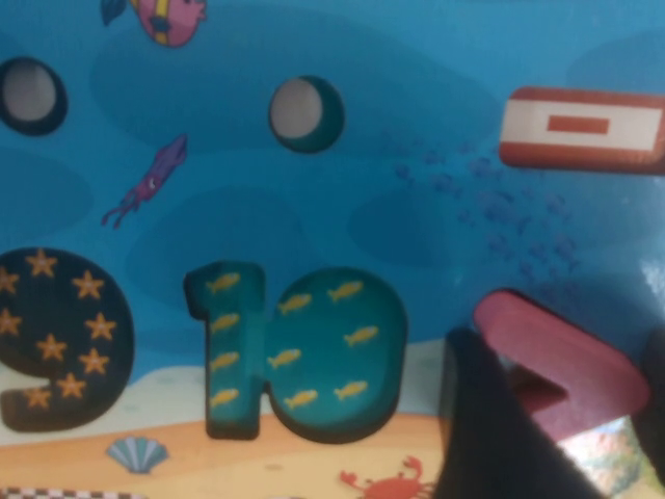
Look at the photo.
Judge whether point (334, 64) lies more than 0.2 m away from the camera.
no
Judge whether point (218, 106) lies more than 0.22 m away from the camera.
no
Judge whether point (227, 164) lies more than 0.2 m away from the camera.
no
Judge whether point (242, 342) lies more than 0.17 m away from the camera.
no
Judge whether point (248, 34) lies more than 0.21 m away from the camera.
no
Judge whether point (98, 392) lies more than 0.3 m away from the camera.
no
